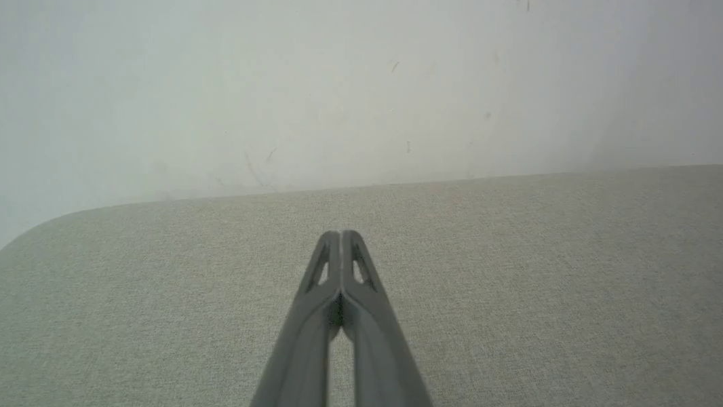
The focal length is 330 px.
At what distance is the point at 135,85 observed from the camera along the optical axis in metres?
0.47

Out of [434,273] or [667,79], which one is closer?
[434,273]

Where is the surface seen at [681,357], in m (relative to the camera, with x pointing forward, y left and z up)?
(0.218, -0.220, -0.106)

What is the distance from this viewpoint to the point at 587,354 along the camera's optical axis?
0.731 ft

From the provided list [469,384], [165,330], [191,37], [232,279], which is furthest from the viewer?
[191,37]

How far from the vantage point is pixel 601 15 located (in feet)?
1.56

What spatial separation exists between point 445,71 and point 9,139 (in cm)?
69.3

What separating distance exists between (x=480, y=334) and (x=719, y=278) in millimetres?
230

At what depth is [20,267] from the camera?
33.6 cm

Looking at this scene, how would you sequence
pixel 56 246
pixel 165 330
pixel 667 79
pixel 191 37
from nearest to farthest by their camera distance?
pixel 165 330 → pixel 56 246 → pixel 191 37 → pixel 667 79

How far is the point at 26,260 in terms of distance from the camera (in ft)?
1.13

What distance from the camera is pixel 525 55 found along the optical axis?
19.61 inches

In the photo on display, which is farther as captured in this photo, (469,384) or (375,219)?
(375,219)

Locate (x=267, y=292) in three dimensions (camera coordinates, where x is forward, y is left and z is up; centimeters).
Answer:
(27.6, 7.9, -7.5)

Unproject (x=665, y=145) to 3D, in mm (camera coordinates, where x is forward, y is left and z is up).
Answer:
(605, -556, 107)

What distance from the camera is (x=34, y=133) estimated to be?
0.50 m

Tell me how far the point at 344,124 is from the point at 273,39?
15.7 cm

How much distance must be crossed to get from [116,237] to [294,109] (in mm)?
295

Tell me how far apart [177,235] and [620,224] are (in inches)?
18.54

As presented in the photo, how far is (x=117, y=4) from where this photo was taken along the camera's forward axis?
1.370ft

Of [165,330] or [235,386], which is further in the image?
[165,330]

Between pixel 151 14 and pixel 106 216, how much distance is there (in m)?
0.27

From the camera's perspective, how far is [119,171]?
1.794ft
